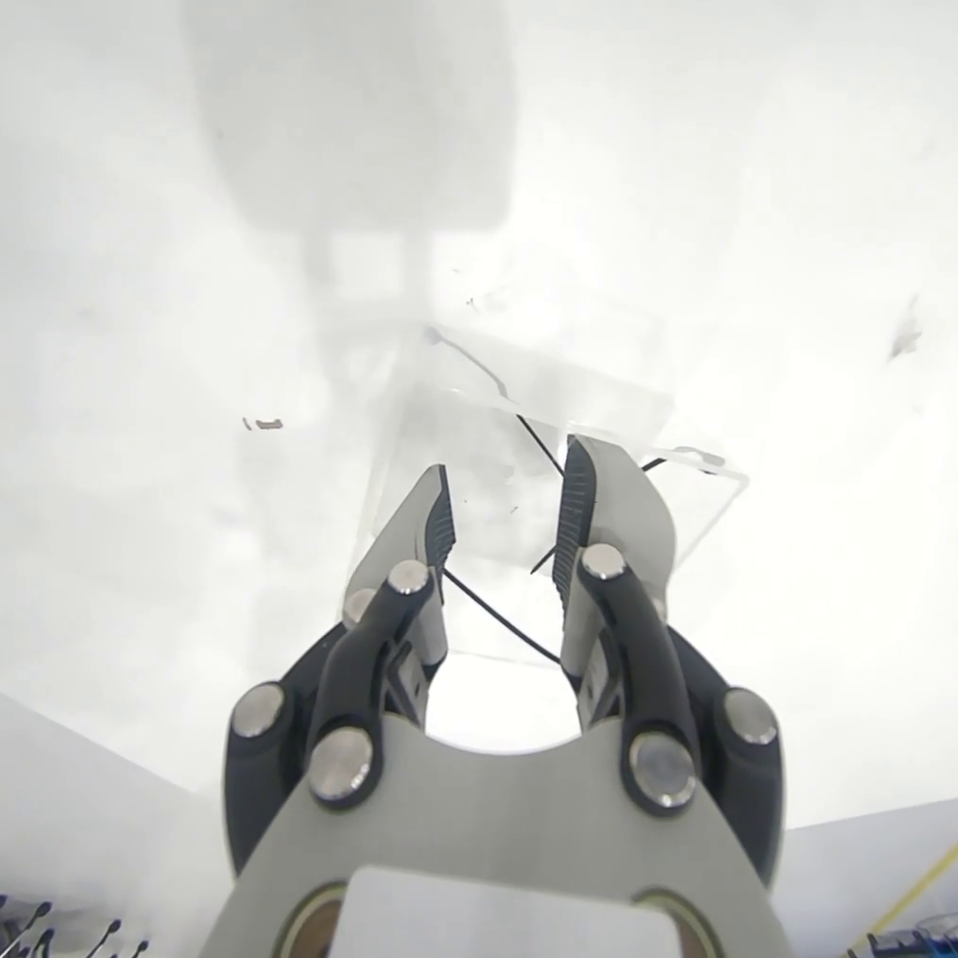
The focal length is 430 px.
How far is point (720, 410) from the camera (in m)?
0.145
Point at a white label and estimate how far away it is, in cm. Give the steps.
Location: (412, 933)
Opposite edges: (336, 932), (676, 932)
Apparent size = 676 − 336 = 340 px
Physical size ≈ 3.6 cm
Depth = focal length × physical size ÷ apparent size = 430 × 3.6 ÷ 340 = 4.6 cm
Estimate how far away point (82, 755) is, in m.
1.489
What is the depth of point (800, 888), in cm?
285.1
